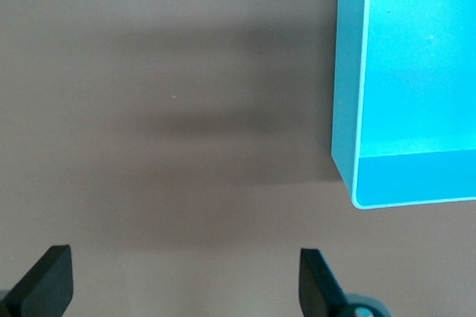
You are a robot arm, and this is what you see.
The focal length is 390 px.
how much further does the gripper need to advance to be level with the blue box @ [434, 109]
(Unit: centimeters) 32.7 centimeters
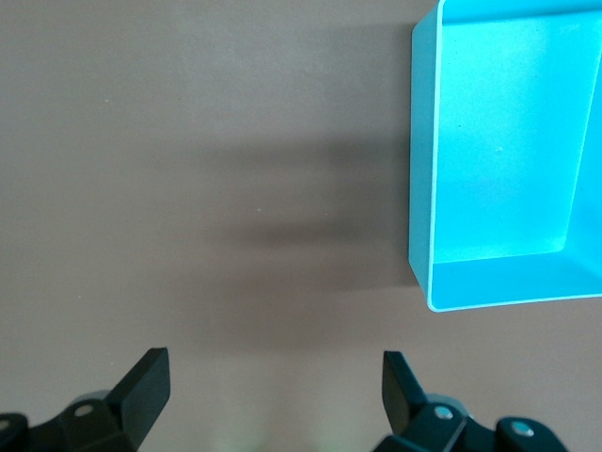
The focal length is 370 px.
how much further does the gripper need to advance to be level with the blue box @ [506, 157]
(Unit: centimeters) 30.8 centimeters
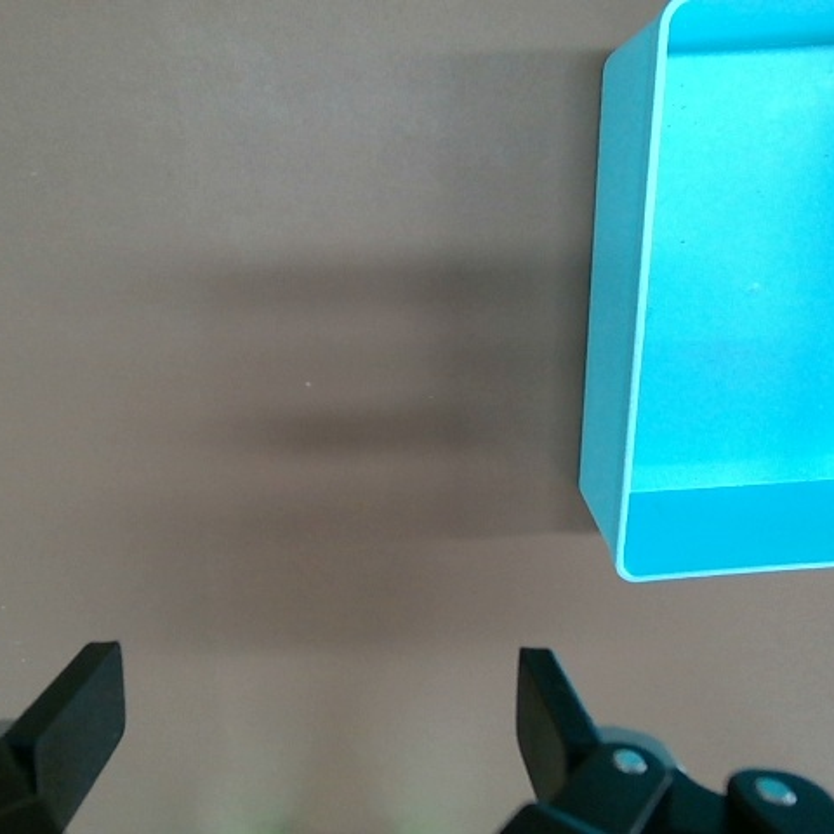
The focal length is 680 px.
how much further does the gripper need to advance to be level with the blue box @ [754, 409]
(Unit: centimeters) 32.7 centimeters
